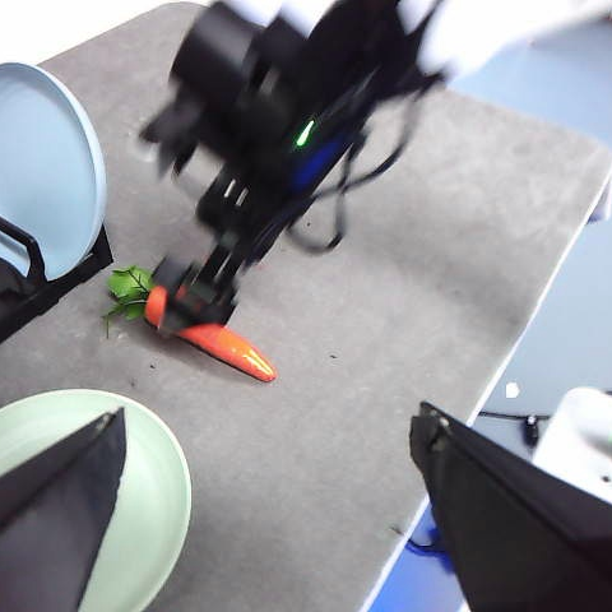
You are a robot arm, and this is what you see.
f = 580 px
Would it be wrong to say the small orange-red tapered plastic carrot at (x=214, y=338) is in the left half of the picture? Answer: no
Of the left or right border of the picture, which does the green plate at (x=143, y=541) sit away from? Answer: right
When packing items in order from the camera's right side to its left side, would the gripper be packed before the small orange-red tapered plastic carrot at (x=214, y=338)? Answer: yes
